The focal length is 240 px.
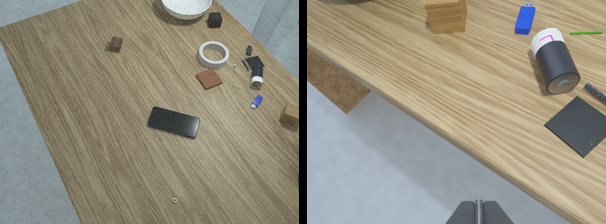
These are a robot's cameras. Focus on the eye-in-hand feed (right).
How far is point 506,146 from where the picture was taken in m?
0.231

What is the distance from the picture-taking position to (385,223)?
995mm

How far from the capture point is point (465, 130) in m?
0.251

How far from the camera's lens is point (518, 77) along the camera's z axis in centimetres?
27.3

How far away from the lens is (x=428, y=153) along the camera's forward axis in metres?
1.130

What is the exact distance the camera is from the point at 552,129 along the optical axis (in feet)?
0.748

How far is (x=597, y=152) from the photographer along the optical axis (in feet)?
0.689

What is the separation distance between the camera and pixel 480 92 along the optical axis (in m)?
0.272

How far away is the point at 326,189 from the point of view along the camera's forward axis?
1.140 m
